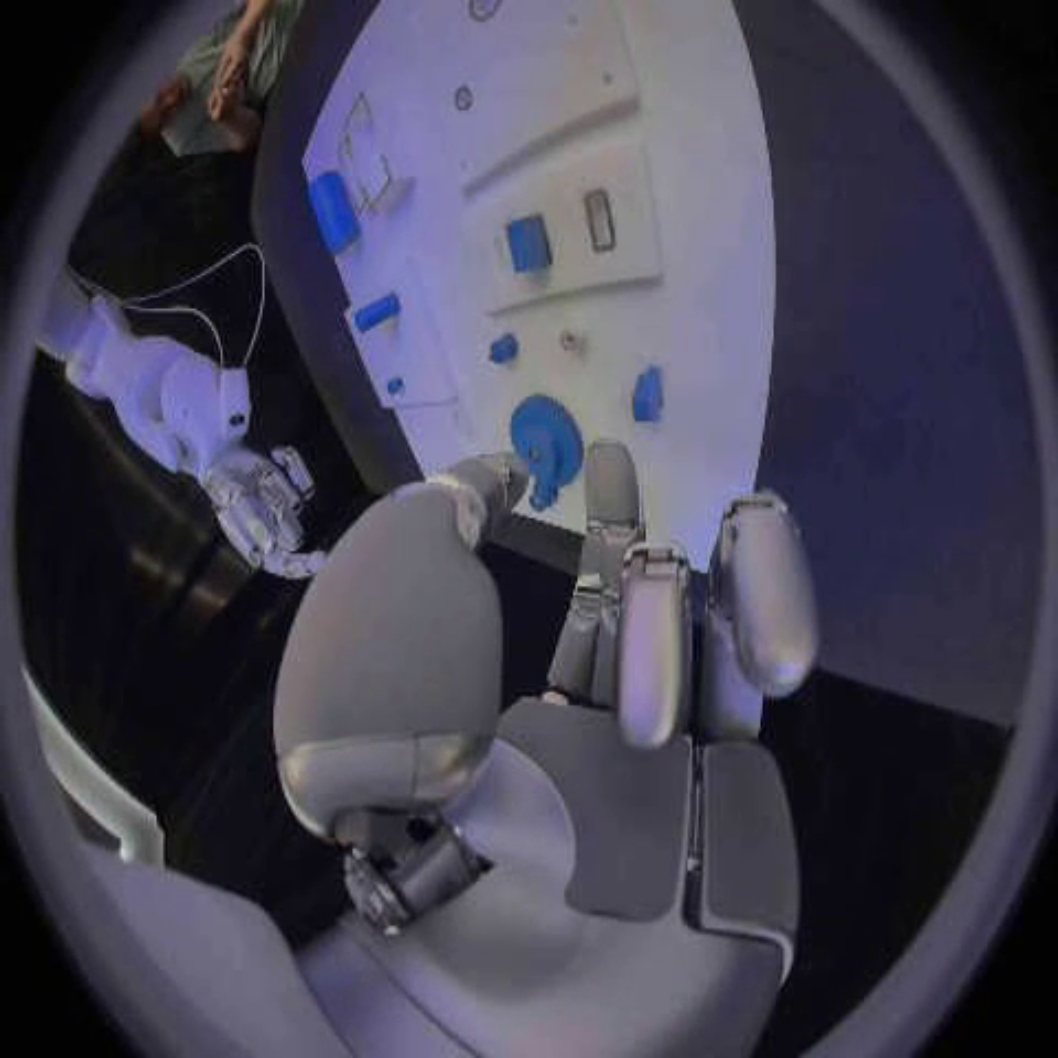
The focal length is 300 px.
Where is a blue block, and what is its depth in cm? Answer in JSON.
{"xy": [530, 252], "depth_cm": 12.6}
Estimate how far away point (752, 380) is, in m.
0.12
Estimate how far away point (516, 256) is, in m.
0.13
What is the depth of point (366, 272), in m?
0.22
